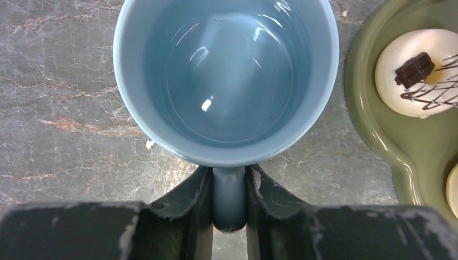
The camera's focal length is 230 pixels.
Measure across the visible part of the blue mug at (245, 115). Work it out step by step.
Physical span ≈ 7.6 cm
Opposite edges: (132, 115), (318, 115)
Span in pixels = 318 − 132 = 186 px
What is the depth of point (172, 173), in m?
0.210
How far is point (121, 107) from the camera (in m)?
0.207
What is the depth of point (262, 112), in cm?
13.4
